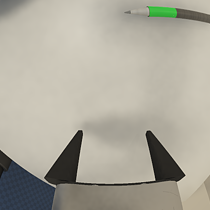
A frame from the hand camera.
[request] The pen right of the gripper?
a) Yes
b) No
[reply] a) Yes
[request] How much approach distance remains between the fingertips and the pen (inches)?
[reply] 0.4 inches
